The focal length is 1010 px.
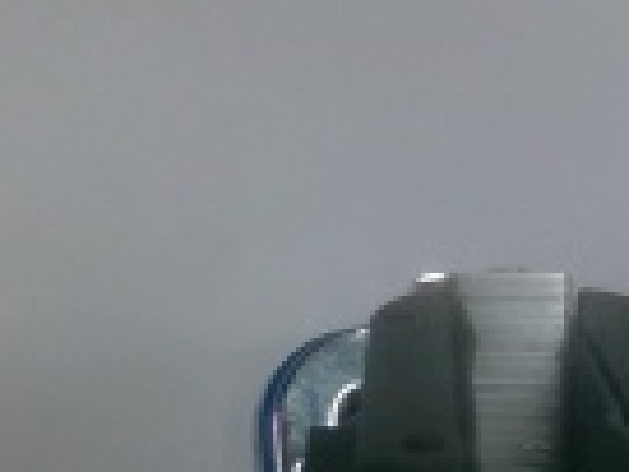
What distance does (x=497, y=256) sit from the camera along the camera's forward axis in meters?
0.169

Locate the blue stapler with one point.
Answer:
(293,404)

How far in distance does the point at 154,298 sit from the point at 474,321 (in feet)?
0.274

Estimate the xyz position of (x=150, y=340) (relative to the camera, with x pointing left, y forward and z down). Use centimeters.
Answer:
(2.6, 16.5, 1.7)

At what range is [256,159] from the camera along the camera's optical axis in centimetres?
17.9

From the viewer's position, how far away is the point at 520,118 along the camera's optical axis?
0.596 ft

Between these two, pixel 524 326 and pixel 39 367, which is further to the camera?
pixel 39 367

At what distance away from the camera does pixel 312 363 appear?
13.9 cm

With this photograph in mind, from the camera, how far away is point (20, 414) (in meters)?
0.160

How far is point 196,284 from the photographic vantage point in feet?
0.554

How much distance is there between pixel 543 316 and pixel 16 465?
3.77 inches

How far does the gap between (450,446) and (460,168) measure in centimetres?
10.8

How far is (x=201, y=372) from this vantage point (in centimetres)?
16.2

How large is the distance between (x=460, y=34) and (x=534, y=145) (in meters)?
0.027

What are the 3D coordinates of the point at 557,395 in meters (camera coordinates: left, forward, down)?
(-0.023, 0.092, 0.015)

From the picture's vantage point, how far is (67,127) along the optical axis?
0.184 meters

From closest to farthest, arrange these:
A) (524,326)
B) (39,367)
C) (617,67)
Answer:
(524,326), (39,367), (617,67)
